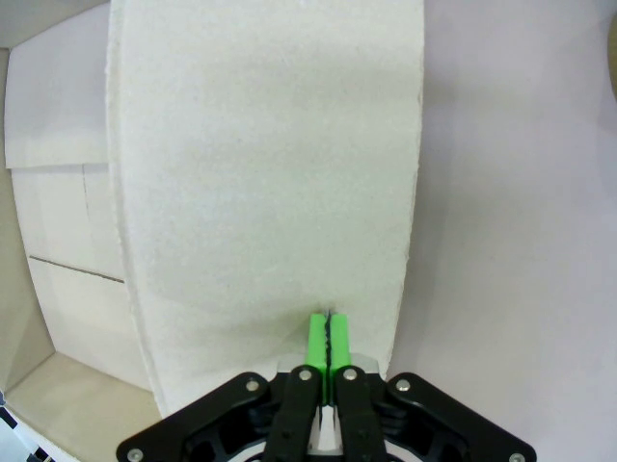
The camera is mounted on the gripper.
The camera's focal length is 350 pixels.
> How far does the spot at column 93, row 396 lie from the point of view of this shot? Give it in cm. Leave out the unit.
27.2
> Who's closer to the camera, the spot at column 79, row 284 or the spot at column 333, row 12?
spot at column 333, row 12
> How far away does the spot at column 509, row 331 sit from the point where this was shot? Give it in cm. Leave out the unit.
20.3
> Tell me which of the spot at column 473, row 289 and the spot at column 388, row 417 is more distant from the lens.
spot at column 473, row 289
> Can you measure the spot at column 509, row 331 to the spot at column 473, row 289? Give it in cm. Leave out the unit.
4.6
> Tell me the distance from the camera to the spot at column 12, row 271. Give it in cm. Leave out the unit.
25.8
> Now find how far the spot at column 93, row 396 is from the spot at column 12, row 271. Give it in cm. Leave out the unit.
15.4
